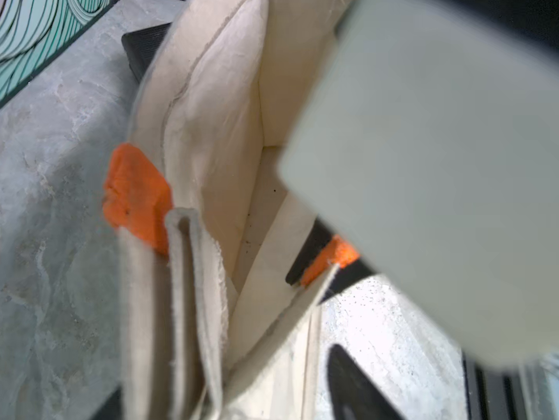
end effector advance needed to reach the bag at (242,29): 5.1 in
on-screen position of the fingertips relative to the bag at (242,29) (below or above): below
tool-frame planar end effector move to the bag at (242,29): left 0.1 in, up 4.1 in
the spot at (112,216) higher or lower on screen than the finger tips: higher
